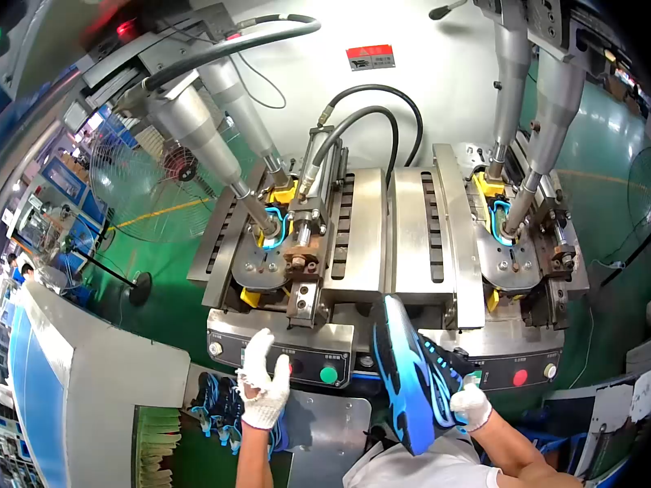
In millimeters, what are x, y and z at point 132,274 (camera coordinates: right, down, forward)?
(-2098, 311, 2129)

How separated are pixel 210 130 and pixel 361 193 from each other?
0.399 metres

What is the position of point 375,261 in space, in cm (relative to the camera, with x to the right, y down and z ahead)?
(10.6, 3.7, 53.0)

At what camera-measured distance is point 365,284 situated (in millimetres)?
509

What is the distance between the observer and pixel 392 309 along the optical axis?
292 mm

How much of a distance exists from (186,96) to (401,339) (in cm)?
43.8

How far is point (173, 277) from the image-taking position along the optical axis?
207.5cm

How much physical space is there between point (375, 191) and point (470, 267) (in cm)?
30.3

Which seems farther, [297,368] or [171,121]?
[297,368]

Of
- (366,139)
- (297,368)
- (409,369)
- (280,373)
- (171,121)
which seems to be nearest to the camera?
(409,369)

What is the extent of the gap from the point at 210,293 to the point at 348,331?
343mm

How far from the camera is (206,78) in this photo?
37.7cm

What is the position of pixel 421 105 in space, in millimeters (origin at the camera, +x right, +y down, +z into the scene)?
(298, -422, 639)

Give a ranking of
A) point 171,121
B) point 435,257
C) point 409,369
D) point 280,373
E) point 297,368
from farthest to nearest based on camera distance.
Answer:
point 297,368
point 435,257
point 280,373
point 171,121
point 409,369

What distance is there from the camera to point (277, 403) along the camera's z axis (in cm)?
34.6

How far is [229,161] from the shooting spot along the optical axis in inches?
16.11

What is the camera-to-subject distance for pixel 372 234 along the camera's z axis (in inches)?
22.21

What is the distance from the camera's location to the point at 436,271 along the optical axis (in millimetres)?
482

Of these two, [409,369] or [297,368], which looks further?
[297,368]

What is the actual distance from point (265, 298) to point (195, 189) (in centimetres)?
62.2

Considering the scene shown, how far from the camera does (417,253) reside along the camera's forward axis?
514 millimetres

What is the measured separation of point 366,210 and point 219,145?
14.44 inches

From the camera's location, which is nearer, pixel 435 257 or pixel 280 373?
pixel 280 373
